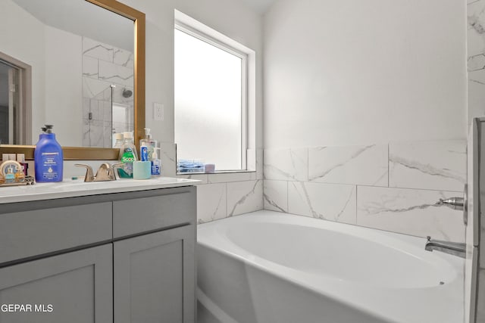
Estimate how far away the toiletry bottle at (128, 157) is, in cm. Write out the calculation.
Opposite edges: (131, 132), (124, 178)
True size ≈ 25.3 cm
Size in the image = sqrt((131 - 124)^2 + (178 - 132)^2) = 47 px
Focal length ≈ 250 px
Distance from the camera = focal length * true size / size in the image = 250 * 25.3 / 47 = 134.6 cm
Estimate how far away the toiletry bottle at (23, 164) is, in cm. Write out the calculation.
Opposite edges: (18, 153), (28, 175)
True size ≈ 10.2 cm
Size in the image = sqrt((28 - 18)^2 + (175 - 153)^2) = 24 px
Distance from the camera = focal length * true size / size in the image = 250 * 10.2 / 24 = 106.2 cm
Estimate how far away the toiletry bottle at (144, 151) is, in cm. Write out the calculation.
Opposite edges: (143, 142), (144, 161)
True size ≈ 10.4 cm
Size in the image = sqrt((144 - 143)^2 + (161 - 142)^2) = 19 px
Distance from the camera = focal length * true size / size in the image = 250 * 10.4 / 19 = 136.8 cm
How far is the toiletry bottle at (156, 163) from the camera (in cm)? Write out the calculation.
Opposite edges: (156, 147), (156, 176)
True size ≈ 16.7 cm
Size in the image = 176 - 147 = 29 px
Distance from the camera = focal length * true size / size in the image = 250 * 16.7 / 29 = 144.0 cm
